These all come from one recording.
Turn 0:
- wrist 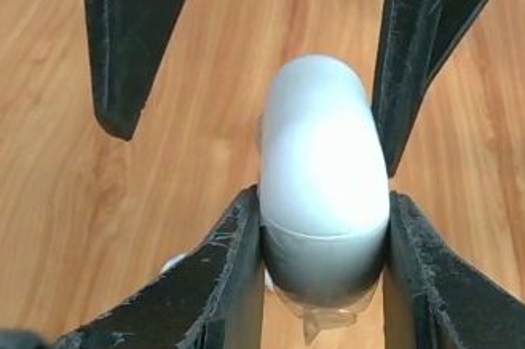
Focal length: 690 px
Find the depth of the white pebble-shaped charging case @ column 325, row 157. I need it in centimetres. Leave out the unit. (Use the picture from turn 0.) 12.5
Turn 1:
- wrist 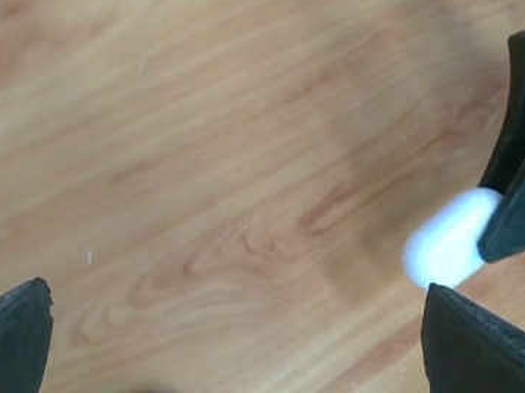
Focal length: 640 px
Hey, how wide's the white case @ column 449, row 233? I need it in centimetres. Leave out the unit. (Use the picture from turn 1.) 3.7
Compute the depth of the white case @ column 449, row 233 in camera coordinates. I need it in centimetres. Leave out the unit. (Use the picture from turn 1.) 33.8
